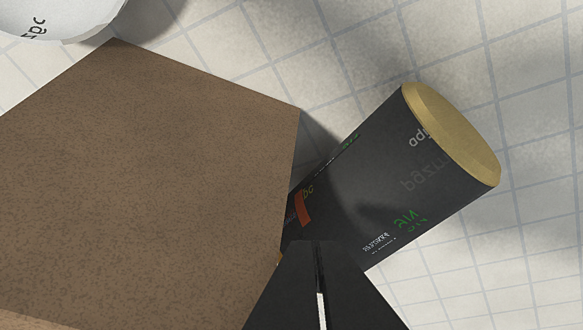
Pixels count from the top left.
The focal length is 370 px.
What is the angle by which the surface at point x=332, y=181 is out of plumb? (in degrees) 24
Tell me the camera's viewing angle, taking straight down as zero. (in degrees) 38
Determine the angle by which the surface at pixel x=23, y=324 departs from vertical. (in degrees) 90
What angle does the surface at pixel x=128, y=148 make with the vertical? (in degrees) 0
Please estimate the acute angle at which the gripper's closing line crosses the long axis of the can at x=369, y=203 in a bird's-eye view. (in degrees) 55
